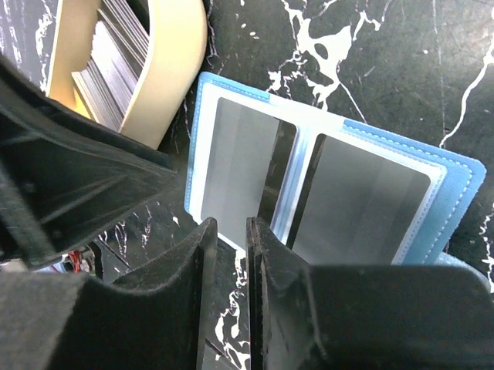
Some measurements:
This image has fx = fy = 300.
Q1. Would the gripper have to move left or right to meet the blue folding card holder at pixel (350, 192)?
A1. Should be right.

